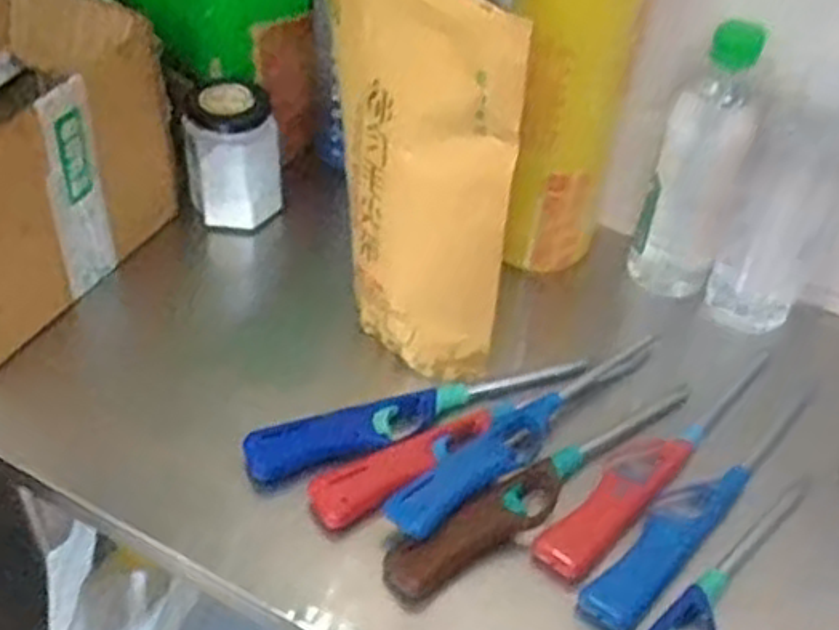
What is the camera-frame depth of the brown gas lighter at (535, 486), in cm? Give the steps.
Opposite edges: (389, 592), (685, 390)
Real span across the view ≈ 22.8 cm
Span in the image = √((685 - 389)² + (592 - 390)²) = 358 px
Focal length ≈ 1010 px
Depth = focal length × real span / span in the image = 1010 × 22.8 / 358 = 64.3 cm
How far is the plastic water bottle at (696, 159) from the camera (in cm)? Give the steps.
Opposite edges: (747, 21), (655, 295)
Real span across the view ≈ 21.1 cm
Span in the image = √((747 - 655)² + (295 - 21)²) = 289 px
Depth = focal length × real span / span in the image = 1010 × 21.1 / 289 = 73.7 cm
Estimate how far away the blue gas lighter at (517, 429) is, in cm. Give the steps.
Opposite edges: (393, 527), (650, 339)
Real span across the view ≈ 21.0 cm
Span in the image = √((650 - 393)² + (527 - 339)²) = 318 px
Depth = focal length × real span / span in the image = 1010 × 21.0 / 318 = 66.7 cm
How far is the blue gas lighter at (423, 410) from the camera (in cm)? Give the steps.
Opposite edges: (245, 473), (585, 360)
Real span across the view ≈ 24.0 cm
Span in the image = √((585 - 245)² + (473 - 360)²) = 358 px
Depth = focal length × real span / span in the image = 1010 × 24.0 / 358 = 67.7 cm
